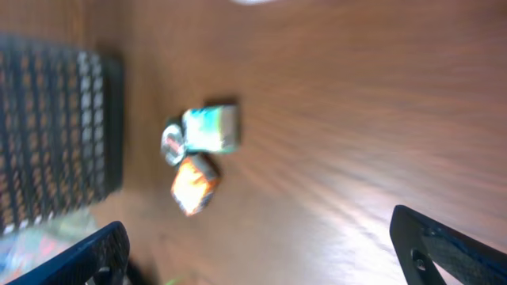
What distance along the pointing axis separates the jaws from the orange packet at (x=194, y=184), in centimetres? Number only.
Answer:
21.6
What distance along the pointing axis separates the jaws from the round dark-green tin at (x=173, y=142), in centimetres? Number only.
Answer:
27.2
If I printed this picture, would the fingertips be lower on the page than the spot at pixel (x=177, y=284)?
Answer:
no
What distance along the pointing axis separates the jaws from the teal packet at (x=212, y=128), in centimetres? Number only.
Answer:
20.5
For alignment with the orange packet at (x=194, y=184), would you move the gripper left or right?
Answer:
left
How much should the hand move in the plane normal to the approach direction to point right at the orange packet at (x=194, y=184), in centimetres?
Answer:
left: 7.7 and down: 12.3
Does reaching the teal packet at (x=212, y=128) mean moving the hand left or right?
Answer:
left
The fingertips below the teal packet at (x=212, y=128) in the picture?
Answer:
yes
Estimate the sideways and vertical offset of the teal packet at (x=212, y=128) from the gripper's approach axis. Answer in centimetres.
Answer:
left: 4.6 and down: 3.9
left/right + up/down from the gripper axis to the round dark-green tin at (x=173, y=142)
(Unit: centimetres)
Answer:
left: 11.7 and down: 8.9
